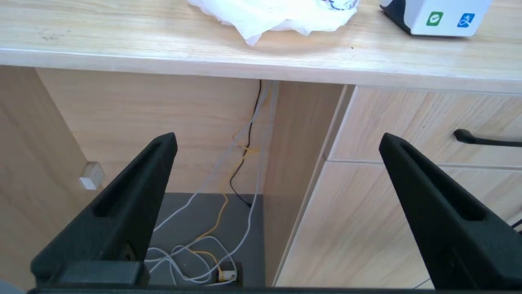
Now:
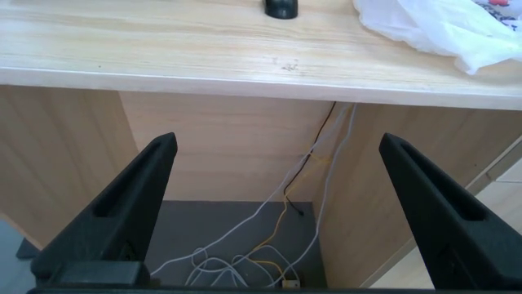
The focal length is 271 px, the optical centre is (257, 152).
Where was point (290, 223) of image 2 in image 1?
[235, 214]
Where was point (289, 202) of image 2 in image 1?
[235, 194]
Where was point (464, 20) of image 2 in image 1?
out of view
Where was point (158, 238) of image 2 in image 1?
hidden
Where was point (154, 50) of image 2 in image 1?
out of view
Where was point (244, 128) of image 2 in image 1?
[172, 118]
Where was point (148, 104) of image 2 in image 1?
[71, 94]
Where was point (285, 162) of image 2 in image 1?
[223, 153]
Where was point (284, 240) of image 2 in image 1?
[226, 231]
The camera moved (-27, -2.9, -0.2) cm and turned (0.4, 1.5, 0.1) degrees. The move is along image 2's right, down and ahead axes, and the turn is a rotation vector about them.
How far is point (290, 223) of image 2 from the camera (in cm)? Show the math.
Match in image 1: (235, 214)
Lens distortion: small
With the camera's turn undone = (235, 214) rotated by (-0.4, -1.5, -0.1) degrees = (228, 216)
Parallax in x = 228 - 290 = -62 px
Pixels from centre = 228 - 257 = -29 px
Depth = (focal length · move right - pixels from centre · move ahead) / parallax = (271 · (-27) - (-29) · (-0.2)) / (-62) = (-7317 - 5.8) / (-62) = -7322.8 / (-62) = 118.1 cm
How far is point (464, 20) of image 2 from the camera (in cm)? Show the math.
Match in image 1: out of view, so can't triangulate
Estimated depth ≈ 30.3 cm
